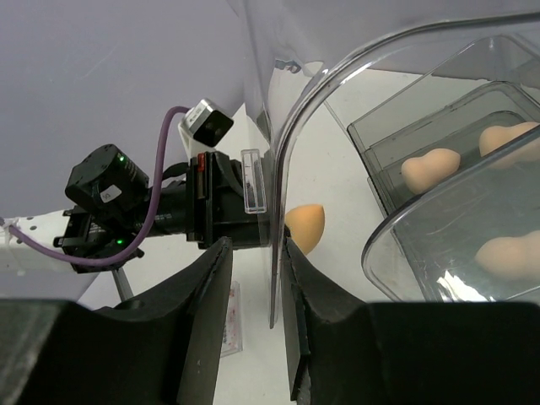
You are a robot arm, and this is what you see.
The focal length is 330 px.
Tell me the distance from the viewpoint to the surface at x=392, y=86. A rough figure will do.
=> 60 centimetres
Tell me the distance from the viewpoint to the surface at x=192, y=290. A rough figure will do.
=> 9 centimetres
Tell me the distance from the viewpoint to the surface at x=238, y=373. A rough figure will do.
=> 50 centimetres
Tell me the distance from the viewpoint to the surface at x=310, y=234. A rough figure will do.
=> 31 centimetres
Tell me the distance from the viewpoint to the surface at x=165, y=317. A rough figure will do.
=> 6 centimetres
